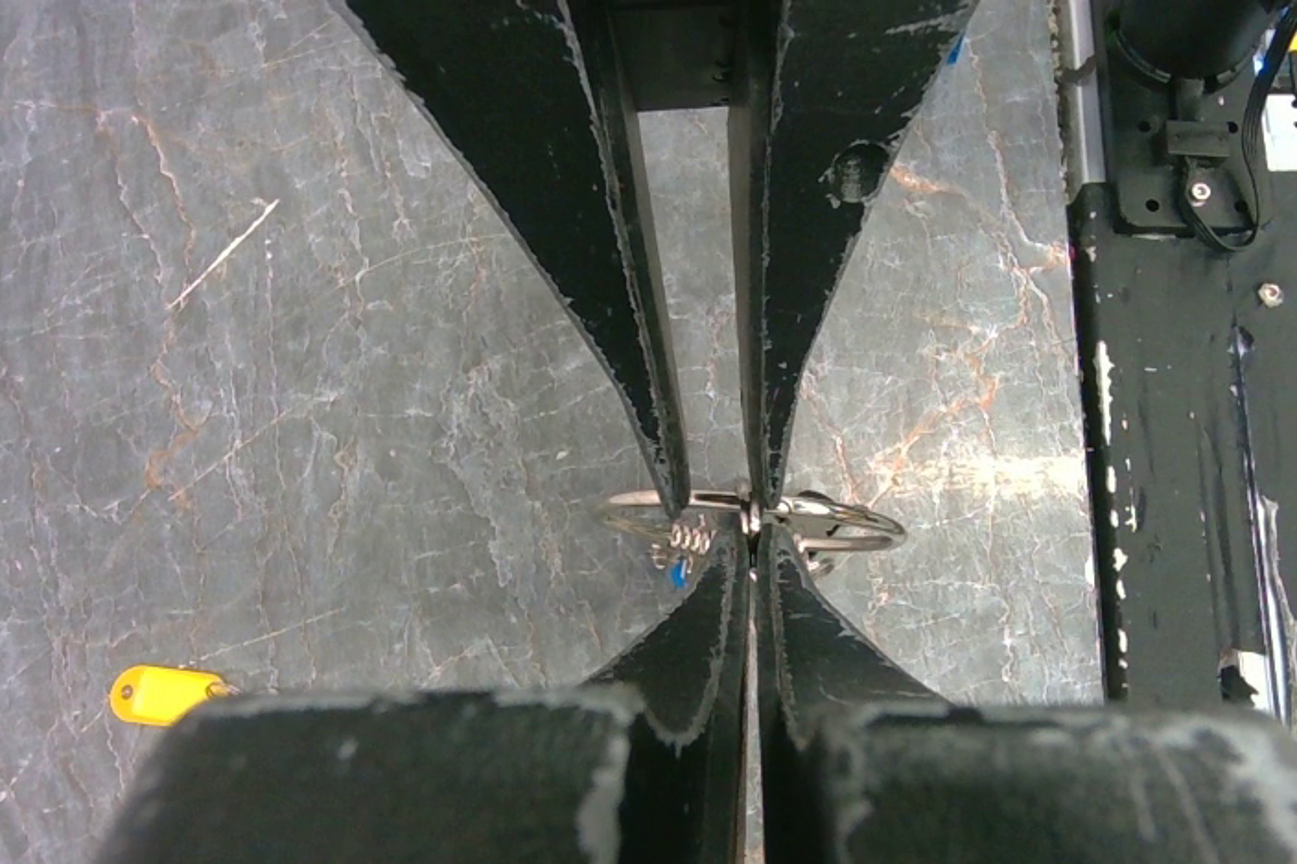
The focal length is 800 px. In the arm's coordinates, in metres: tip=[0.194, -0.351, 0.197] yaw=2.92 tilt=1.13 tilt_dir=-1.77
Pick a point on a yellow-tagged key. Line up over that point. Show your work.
Yellow-tagged key: pixel (157, 691)
Where the gripper would land: (779, 598)
Gap right in the image ≈ -0.251 m
Gap up in the image ≈ -0.037 m
Image right, in the arm's axes = (cos(yaw), sin(yaw)) = (cos(2.92), sin(2.92)) = (-0.976, 0.220)
Image up, in the arm's axes = (-sin(yaw), cos(yaw)) = (-0.220, -0.976)
Move = gap right × image right + gap up × image up = -0.251 × (-0.976, 0.220) + (-0.037) × (-0.220, -0.976) = (0.253, -0.019) m
New position = tip + move = (0.194, -0.351) + (0.253, -0.019) = (0.447, -0.370) m
Length of the move = √(0.253² + (-0.019)²) = 0.254 m
Lined up before moving (within 0.02 m)? 0.254 ≥ 0.02, so no
